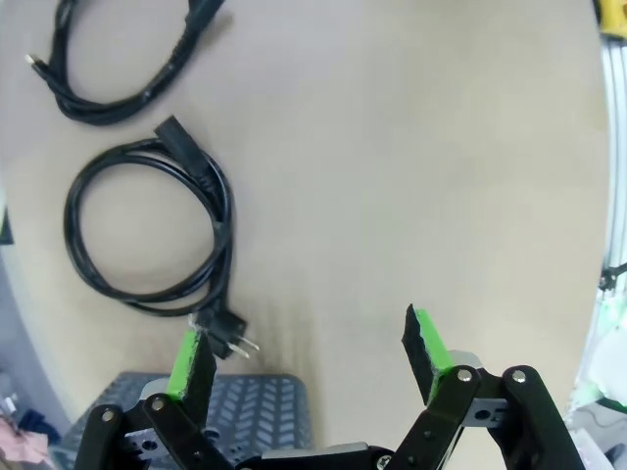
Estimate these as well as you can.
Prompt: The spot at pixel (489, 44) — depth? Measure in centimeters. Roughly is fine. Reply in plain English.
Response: As far as I can tell, the spot at pixel (489, 44) is 23 centimeters from the camera.

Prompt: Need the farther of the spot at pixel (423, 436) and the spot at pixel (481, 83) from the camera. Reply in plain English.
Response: Of the spot at pixel (423, 436) and the spot at pixel (481, 83), the more distant from the viewpoint is the spot at pixel (481, 83).

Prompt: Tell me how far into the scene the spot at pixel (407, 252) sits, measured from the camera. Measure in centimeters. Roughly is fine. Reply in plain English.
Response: In camera coordinates, the spot at pixel (407, 252) has a depth of 27 centimeters.

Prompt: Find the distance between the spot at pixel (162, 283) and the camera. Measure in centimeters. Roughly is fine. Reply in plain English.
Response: The depth of the spot at pixel (162, 283) is 28 centimeters.

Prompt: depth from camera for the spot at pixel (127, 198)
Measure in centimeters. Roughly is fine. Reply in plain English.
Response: The scene depth at the spot at pixel (127, 198) is 26 centimeters.

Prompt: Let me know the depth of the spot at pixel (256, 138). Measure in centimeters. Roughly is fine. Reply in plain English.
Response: Along the camera's viewing axis, the spot at pixel (256, 138) is 25 centimeters out.

